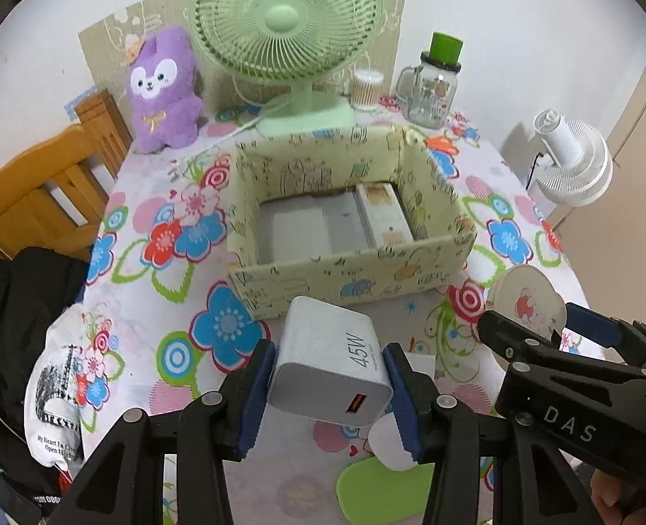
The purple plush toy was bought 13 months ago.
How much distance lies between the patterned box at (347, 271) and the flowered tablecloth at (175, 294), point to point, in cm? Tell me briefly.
That's roughly 19.7 centimeters.
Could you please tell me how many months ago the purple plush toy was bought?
The purple plush toy was bought 13 months ago.
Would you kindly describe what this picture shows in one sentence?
A black gripper holds a white charger over a table with a colourful cloth, where an open box, two fans, a purple plush toy and other small items are set out.
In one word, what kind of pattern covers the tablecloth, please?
Floral
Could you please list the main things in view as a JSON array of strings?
["purple plush toy", "green fan", "small white fan", "glass jar with a green lid", "open box", "white charger", "tablecloth", "bright green flat object", "wooden chair", "black gripper"]
